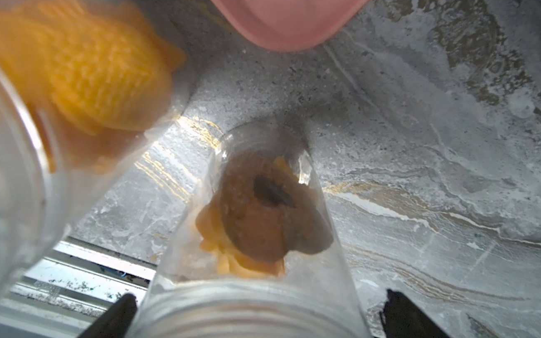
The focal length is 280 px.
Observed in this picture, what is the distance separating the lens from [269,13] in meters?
0.131

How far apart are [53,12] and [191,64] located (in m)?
0.069

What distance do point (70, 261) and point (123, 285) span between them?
38mm

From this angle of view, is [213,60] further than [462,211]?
No

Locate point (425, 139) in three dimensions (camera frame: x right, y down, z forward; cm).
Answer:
(8.8, -1.6, 16.0)

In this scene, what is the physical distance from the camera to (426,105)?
0.499 ft

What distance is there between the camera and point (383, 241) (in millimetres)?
188

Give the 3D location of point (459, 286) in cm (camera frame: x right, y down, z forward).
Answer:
(13.2, 7.7, 20.3)

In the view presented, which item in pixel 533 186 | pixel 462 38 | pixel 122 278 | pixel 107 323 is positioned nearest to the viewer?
pixel 107 323

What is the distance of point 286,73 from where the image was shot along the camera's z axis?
14.5 cm

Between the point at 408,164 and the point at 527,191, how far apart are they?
77 millimetres

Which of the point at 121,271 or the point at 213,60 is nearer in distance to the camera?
the point at 213,60

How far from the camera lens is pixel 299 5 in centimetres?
13.0

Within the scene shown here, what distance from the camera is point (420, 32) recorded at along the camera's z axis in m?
0.137

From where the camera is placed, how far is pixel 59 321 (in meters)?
0.209

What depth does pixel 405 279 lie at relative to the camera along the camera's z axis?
0.201 meters

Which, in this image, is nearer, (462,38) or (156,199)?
(462,38)

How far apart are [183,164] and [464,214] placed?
0.177 metres

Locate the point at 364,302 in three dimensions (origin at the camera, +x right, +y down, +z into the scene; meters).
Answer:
(0.068, 0.090, 0.210)

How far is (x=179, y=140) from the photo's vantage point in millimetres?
159

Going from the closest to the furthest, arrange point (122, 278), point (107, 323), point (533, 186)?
1. point (107, 323)
2. point (533, 186)
3. point (122, 278)

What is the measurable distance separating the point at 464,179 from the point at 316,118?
3.85 inches
